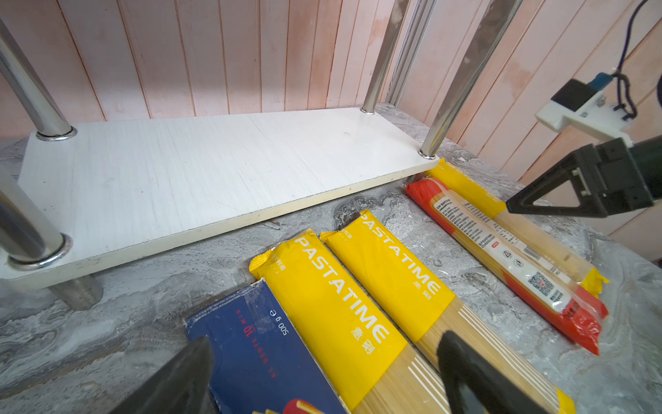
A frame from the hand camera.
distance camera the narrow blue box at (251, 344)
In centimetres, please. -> 17.4 centimetres
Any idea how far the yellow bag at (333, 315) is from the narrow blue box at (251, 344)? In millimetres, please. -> 74 millimetres
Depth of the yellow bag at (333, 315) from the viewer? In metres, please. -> 0.212 metres
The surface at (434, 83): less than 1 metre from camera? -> Yes
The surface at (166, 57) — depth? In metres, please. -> 0.402 metres
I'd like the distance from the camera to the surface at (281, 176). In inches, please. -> 10.8 inches
